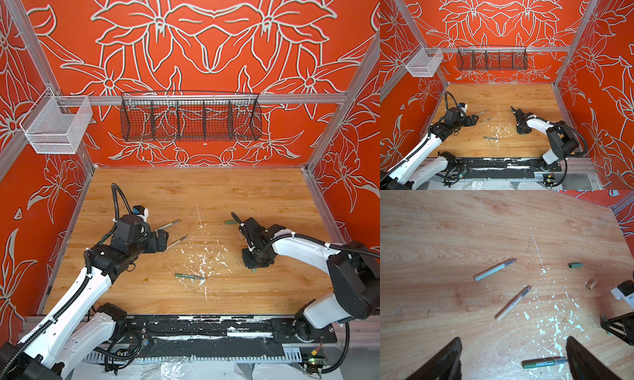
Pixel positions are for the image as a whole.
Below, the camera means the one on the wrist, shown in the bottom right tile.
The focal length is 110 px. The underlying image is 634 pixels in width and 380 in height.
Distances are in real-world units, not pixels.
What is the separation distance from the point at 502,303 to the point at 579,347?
0.199 m

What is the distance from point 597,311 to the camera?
34.0cm

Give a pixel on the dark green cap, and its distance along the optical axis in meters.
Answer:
(575, 265), 0.356 meters

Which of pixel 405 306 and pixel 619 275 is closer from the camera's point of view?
pixel 405 306

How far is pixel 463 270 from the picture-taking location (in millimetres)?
264

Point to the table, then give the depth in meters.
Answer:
(424,255), 0.250 meters

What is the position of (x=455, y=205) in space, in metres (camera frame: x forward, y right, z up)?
(0.303, -0.145, 0.210)

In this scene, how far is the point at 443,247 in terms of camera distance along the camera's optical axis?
0.871ft

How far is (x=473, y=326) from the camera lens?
0.239 metres

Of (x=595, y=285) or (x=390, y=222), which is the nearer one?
(x=390, y=222)

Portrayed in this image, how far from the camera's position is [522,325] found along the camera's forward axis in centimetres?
26.7

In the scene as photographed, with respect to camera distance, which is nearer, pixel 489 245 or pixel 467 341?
pixel 467 341

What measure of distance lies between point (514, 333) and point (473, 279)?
0.155 m

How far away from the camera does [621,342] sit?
0.334 metres

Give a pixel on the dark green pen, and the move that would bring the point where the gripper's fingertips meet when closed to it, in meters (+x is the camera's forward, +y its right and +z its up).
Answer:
[541, 363], offset (0.149, 0.074, -0.121)

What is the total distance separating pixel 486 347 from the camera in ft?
0.773

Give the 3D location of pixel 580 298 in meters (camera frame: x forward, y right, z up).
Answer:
(0.335, 0.238, -0.042)

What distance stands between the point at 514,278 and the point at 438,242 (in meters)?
0.203

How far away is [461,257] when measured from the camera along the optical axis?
27.1 cm

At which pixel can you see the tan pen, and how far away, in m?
(513, 303), 0.264 m

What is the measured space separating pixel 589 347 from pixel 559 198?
549mm
